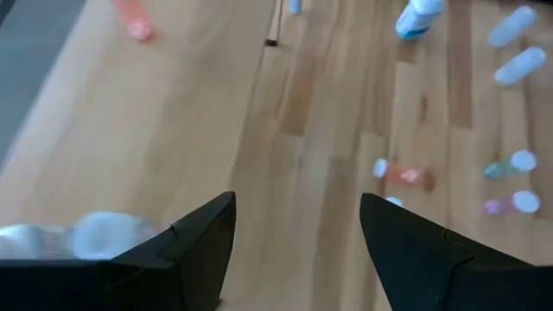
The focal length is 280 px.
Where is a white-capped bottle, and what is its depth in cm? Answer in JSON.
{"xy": [529, 60], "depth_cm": 42.0}
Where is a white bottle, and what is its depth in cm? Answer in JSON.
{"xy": [510, 28], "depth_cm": 45.8}
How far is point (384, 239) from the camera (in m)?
0.09
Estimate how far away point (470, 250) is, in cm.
6.3
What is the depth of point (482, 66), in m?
0.48
